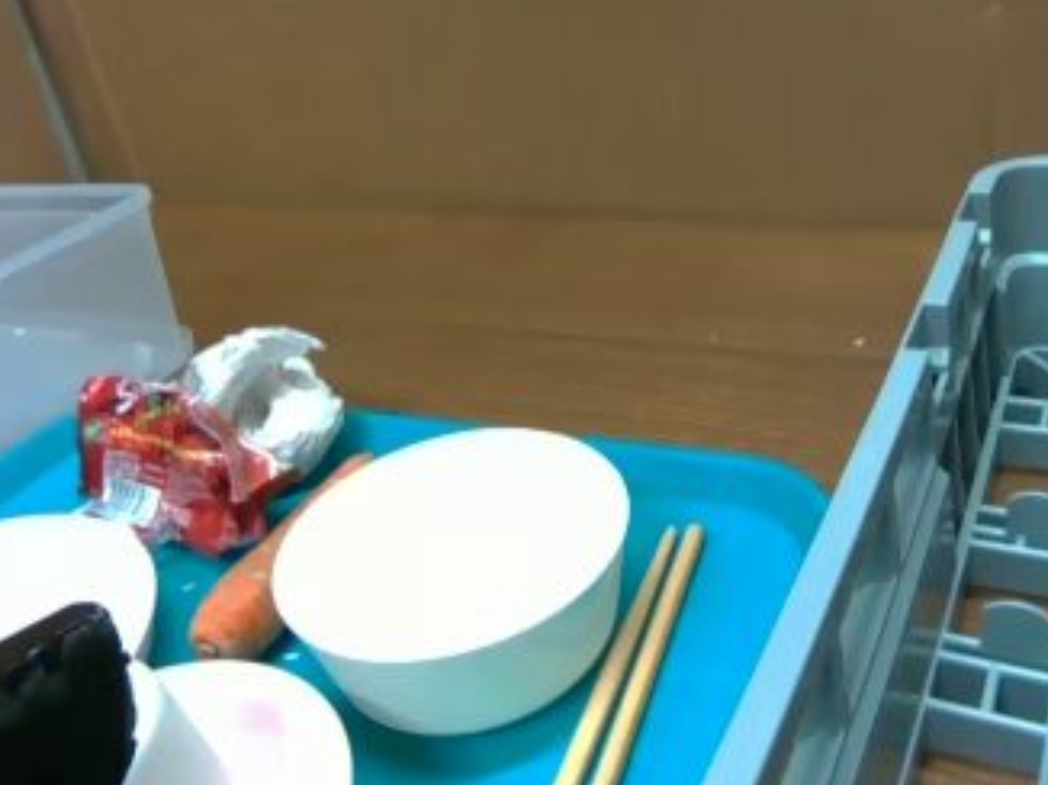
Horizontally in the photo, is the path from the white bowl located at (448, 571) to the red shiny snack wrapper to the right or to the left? Left.
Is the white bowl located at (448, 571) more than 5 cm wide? Yes.
